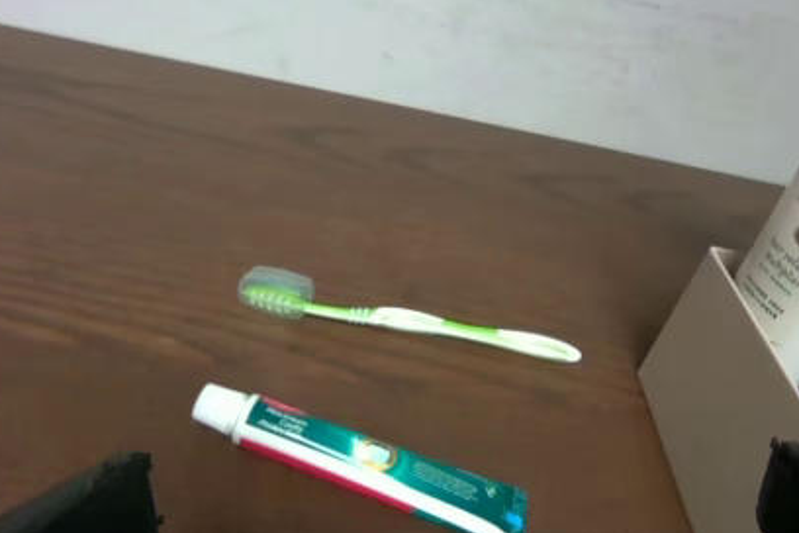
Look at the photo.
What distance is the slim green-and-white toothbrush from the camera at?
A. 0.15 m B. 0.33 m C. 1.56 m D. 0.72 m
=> B
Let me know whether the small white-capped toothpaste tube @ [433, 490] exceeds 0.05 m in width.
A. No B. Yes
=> A
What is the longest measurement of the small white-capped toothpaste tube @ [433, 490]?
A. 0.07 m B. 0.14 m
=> B
